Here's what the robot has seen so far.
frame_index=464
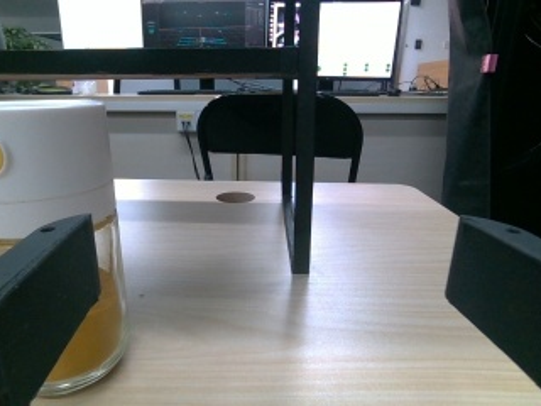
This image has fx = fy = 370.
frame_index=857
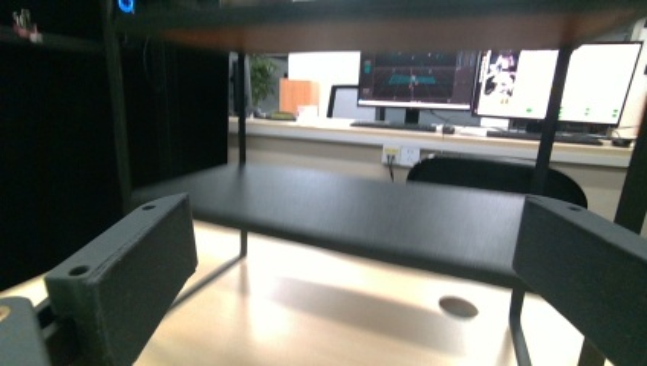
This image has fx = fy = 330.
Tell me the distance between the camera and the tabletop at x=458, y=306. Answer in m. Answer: 0.453 m
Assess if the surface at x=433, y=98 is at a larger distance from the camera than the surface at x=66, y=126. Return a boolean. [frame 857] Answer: true
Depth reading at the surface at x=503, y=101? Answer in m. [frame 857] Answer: 1.644 m
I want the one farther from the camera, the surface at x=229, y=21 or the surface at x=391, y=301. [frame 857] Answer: the surface at x=391, y=301
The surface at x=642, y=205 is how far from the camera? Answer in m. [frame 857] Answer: 0.244 m
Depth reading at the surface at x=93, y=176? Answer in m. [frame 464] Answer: 0.166 m
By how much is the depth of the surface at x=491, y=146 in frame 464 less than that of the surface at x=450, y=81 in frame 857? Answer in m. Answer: 0.445 m
